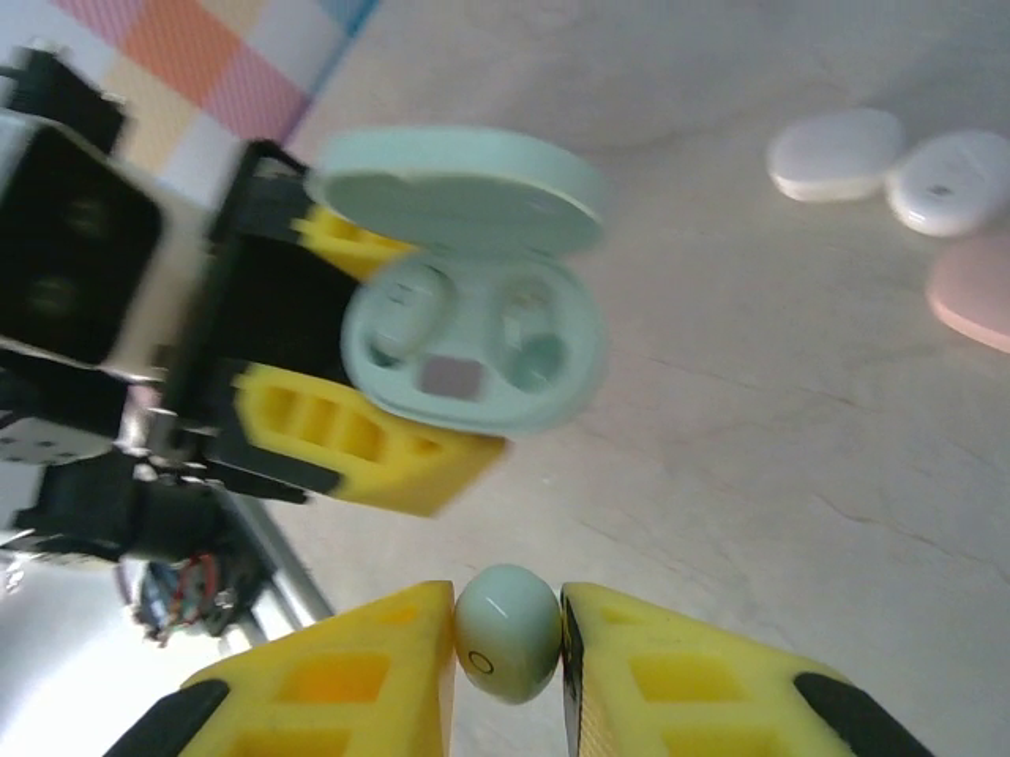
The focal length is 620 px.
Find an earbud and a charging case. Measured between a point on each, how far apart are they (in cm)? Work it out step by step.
Earbud: pixel (505, 630), depth ≈ 8.2 cm
Charging case: pixel (472, 338), depth ≈ 13.2 cm
Offset in the image plane ≈ 4.2 cm
Depth offset = 13.2 - 8.2 = 5.0 cm
Total distance = √(offset in the image plane² + depth offset²) = √(4.2² + 5.0²) = 6.5 cm
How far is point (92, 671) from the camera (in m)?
0.56
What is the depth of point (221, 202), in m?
0.18
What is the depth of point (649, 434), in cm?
33.5
